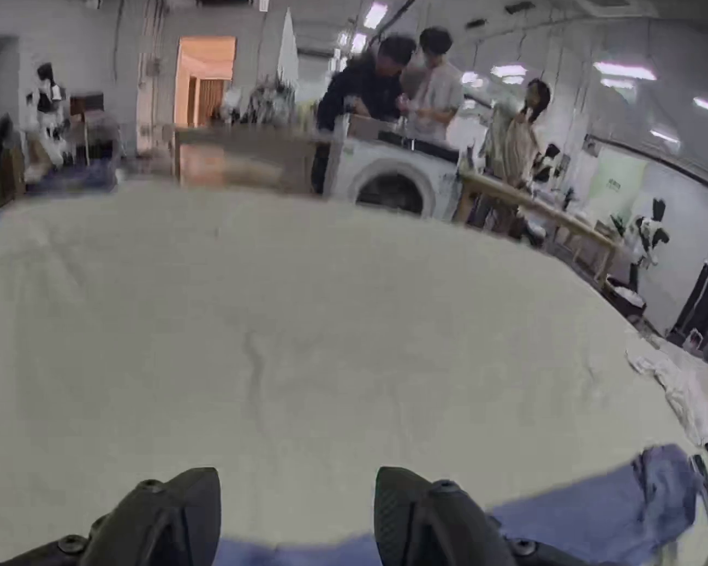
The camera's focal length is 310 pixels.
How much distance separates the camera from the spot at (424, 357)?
38.2 cm

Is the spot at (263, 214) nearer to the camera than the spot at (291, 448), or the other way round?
the spot at (291, 448)

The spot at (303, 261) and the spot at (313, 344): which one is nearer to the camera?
the spot at (313, 344)

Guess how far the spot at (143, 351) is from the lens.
26.0 cm

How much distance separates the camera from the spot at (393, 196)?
155.2 cm

